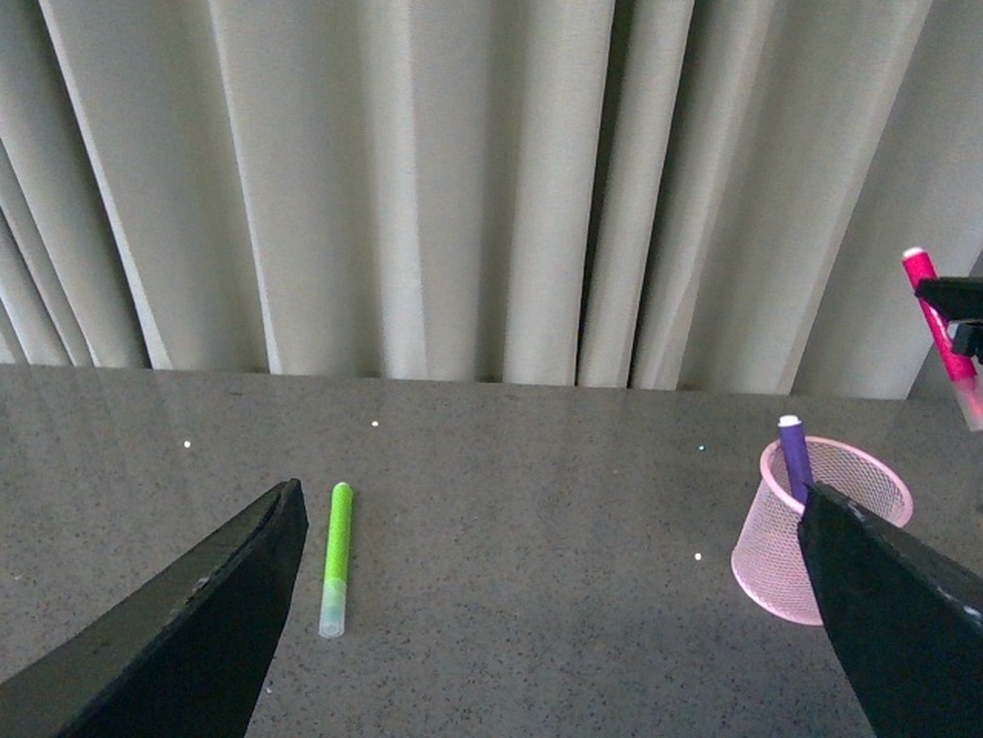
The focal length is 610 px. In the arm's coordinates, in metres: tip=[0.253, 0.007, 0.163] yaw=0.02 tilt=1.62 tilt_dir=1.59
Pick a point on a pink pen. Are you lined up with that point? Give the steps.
Pink pen: at (960, 368)
Where the gripper would land if it went straight down: below the picture
Error right in the picture ≈ 0.260 m
Error up in the picture ≈ 0.226 m
Picture right, in the arm's axes = (cos(yaw), sin(yaw)) = (cos(0.02), sin(0.02)) = (1.000, 0.020)
Picture up, in the arm's axes = (-sin(yaw), cos(yaw)) = (-0.020, 1.000)
Move = error right * picture right + error up * picture up = 0.260 * (1.000, 0.020) + 0.226 * (-0.020, 1.000) = (0.255, 0.231) m
New position = tip + move = (0.253, 0.007) + (0.255, 0.231) = (0.508, 0.238) m
Length of the move = sqrt(0.255^2 + 0.231^2) = 0.344 m
Lined up (within 0.02 m)? 0.344 >= 0.02, so no
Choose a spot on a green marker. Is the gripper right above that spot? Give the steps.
Green marker: at (340, 529)
Where the gripper would land if it went straight down: below the picture
Error right in the picture ≈ -0.114 m
Error up in the picture ≈ 0.273 m
Picture right, in the arm's axes = (cos(yaw), sin(yaw)) = (cos(0.02), sin(0.02)) = (1.000, 0.020)
Picture up, in the arm's axes = (-sin(yaw), cos(yaw)) = (-0.020, 1.000)
Move = error right * picture right + error up * picture up = -0.114 * (1.000, 0.020) + 0.273 * (-0.020, 1.000) = (-0.119, 0.271) m
New position = tip + move = (0.253, 0.007) + (-0.119, 0.271) = (0.134, 0.278) m
Length of the move = sqrt((-0.119)^2 + 0.271^2) = 0.296 m
Lined up (within 0.02 m)? 0.296 >= 0.02, so no
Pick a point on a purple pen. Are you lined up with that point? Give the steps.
Purple pen: at (790, 426)
Where the gripper would land if it went straight down: below the picture
Error right in the picture ≈ 0.196 m
Error up in the picture ≈ 0.267 m
Picture right, in the arm's axes = (cos(yaw), sin(yaw)) = (cos(0.02), sin(0.02)) = (1.000, 0.020)
Picture up, in the arm's axes = (-sin(yaw), cos(yaw)) = (-0.020, 1.000)
Move = error right * picture right + error up * picture up = 0.196 * (1.000, 0.020) + 0.267 * (-0.020, 1.000) = (0.191, 0.271) m
New position = tip + move = (0.253, 0.007) + (0.191, 0.271) = (0.444, 0.278) m
Length of the move = sqrt(0.191^2 + 0.271^2) = 0.332 m
Lined up (within 0.02 m)? 0.332 >= 0.02, so no
